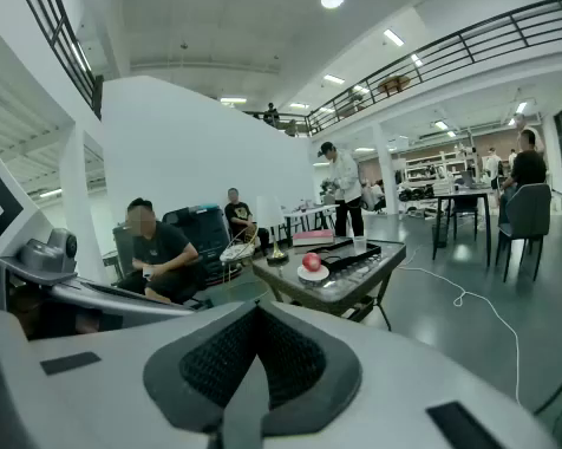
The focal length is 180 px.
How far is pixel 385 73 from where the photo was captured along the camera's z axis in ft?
11.032

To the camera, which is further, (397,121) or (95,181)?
(397,121)

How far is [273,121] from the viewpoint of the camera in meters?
4.838

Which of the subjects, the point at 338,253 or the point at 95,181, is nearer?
the point at 338,253

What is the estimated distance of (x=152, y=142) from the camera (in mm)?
2170

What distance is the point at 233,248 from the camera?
1984mm

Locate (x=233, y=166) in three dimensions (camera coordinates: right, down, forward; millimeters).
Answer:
(-827, -1029, 2950)

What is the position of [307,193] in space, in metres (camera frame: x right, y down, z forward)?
(0.628, -0.726, 4.140)

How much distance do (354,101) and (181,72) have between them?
5.309 metres

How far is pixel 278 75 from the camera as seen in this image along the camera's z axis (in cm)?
504.7

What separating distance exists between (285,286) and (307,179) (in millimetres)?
3732

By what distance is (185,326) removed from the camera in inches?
2.77

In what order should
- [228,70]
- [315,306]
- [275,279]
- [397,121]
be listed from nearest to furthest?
[315,306], [275,279], [397,121], [228,70]

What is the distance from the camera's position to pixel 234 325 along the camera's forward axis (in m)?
0.082

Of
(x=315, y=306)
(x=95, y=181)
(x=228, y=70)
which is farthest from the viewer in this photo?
(x=228, y=70)

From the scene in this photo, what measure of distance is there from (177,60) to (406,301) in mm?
7196

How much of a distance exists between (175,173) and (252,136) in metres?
1.626

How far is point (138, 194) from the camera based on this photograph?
2.123 meters

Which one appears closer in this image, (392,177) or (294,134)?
(392,177)

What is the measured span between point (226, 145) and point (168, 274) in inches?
96.49

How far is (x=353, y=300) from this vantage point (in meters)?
0.589

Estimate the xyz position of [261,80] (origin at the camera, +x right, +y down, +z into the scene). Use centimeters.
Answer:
(-53.2, -482.5, 495.7)

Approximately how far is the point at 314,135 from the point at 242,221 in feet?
14.408
